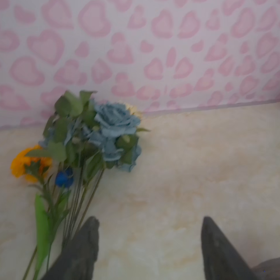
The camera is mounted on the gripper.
<question>i need the depth for the loose flowers at 114,123</question>
<answer>38.6 centimeters.</answer>
<question>How far must I translate sideways so my jaws align with the loose flowers at 114,123?</question>
<answer>6.1 centimeters left.</answer>
